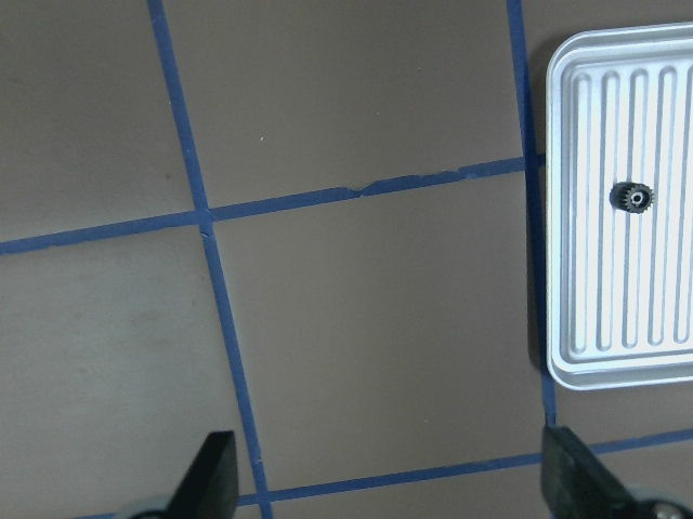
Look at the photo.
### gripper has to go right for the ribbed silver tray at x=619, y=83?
yep

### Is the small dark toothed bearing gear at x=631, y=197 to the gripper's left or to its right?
right

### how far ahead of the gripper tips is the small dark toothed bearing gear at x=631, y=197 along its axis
20.5 cm

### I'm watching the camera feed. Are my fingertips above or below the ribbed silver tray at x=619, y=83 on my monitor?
below

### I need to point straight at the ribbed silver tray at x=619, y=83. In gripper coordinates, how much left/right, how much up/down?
right 17.6 cm; up 16.3 cm

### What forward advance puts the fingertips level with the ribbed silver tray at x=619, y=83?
20.2 cm

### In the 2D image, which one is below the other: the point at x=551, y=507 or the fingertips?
the point at x=551, y=507

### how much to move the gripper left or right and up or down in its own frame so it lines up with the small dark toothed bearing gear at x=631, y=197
right 18.9 cm; up 8.4 cm

